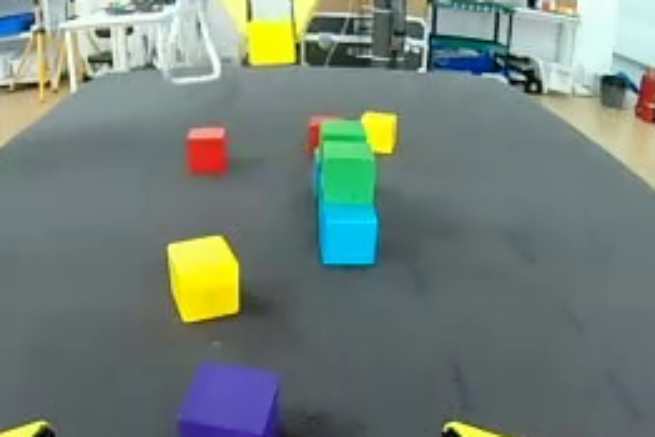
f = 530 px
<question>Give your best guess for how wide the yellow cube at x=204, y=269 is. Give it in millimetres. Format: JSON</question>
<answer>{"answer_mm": 32}</answer>
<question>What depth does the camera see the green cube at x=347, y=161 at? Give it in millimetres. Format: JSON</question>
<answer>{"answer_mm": 300}</answer>
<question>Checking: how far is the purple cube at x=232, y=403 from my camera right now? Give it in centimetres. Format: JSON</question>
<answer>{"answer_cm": 17}</answer>
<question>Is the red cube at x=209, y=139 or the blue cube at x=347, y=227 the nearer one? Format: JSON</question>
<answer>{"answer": "blue cube"}</answer>
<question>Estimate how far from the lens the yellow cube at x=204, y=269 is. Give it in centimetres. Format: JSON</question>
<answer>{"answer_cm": 25}</answer>
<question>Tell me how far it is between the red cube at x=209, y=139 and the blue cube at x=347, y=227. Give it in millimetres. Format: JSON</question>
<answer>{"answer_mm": 175}</answer>
